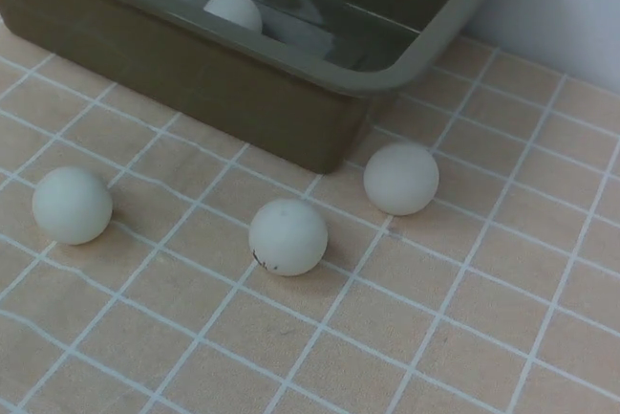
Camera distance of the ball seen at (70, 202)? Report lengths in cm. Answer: 42.6
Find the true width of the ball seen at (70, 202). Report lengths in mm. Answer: 40
